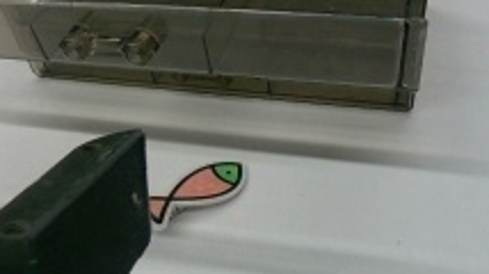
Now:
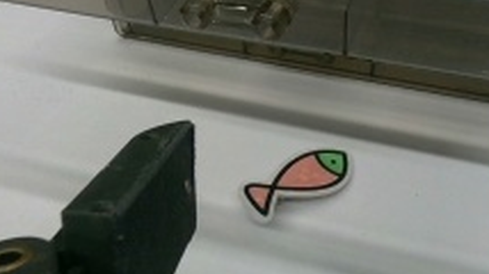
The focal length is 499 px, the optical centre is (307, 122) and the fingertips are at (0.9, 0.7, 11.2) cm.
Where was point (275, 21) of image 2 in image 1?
[141, 48]
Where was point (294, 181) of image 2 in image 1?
[190, 192]
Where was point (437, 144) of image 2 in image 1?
[327, 150]
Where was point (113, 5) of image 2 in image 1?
[23, 47]
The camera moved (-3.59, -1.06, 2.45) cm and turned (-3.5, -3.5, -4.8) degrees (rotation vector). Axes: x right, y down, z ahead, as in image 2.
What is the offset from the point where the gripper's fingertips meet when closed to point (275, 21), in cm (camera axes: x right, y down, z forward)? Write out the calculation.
Same point in image 1: (141, 48)
Lens distortion: small
Without the rotation = (141, 48) rotated by (3.5, 3.5, 4.8) degrees = (180, 6)
Parallax in x = 180 - 275 = -95 px
Pixels from centre = 180 - 307 = -127 px
Depth = (focal length * move right - pixels from centre * move ahead) / parallax = (499 * (-3.59) - (-127) * 2.45) / (-95) = (-1791.41 - (-311.15)) / (-95) = -1480.26 / (-95) = 15.6 cm
Right of the camera = (x - centre x) * depth / focal length = (275 - 307) * 15.6 / 499 = -1.0 cm
Down from the camera = (y - centre y) * depth / focal length = (21 - 122) * 15.6 / 499 = -3.2 cm
From the fingertips = (right, down, depth) - fingertips = (-1.0, -3.2, 15.6) - (0.9, 0.7, 11.2) = (-1.9, -3.9, 4.4) cm
Between the fingers? no
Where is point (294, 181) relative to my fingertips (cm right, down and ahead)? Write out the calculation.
Same point in image 1: (190, 192)
Lens distortion: small
Without the rotation = (190, 192) rotated by (3.5, 3.5, 4.8) degrees = (218, 152)
Parallax in x = 218 - 294 = -76 px
Pixels from centre = 218 - 307 = -89 px
Depth = (focal length * move right - pixels from centre * move ahead) / parallax = (499 * (-3.59) - (-89) * 2.45) / (-76) = (-1791.41 - (-218.05)) / (-76) = -1573.36 / (-76) = 20.7 cm
Right of the camera = (x - centre x) * depth / focal length = (294 - 307) * 20.7 / 499 = -0.5 cm
Down from the camera = (y - centre y) * depth / focal length = (181 - 122) * 20.7 / 499 = 2.4 cm
From the fingertips = (right, down, depth) - fingertips = (-0.5, 2.4, 20.7) - (0.9, 0.7, 11.2) = (-1.4, 1.7, 9.5) cm
Between the fingers? no
